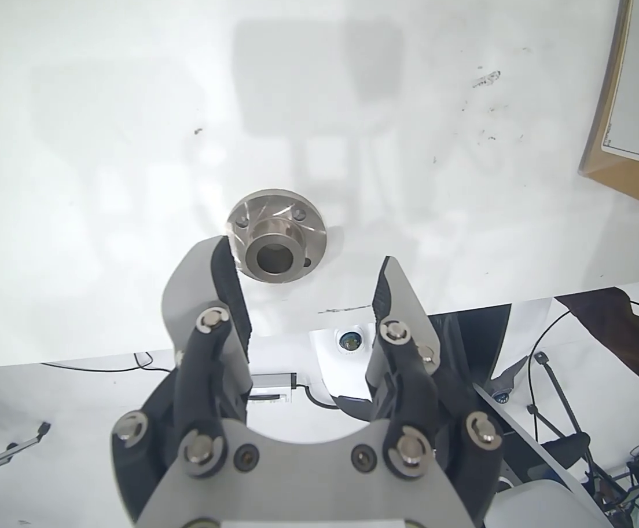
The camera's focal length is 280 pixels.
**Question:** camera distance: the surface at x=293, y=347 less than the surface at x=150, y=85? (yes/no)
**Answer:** no

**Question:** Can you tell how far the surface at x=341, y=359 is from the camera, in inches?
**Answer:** 25.9

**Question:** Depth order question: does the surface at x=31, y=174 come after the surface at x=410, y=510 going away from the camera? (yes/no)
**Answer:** yes

